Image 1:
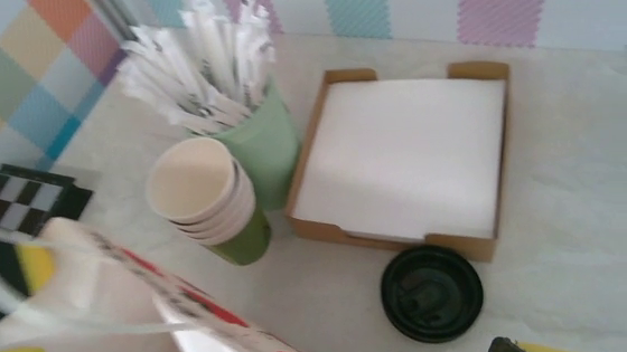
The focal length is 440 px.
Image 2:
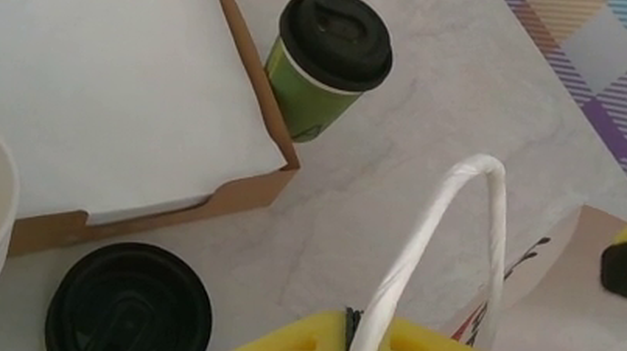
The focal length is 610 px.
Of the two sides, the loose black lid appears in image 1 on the right.
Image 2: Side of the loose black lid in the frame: left.
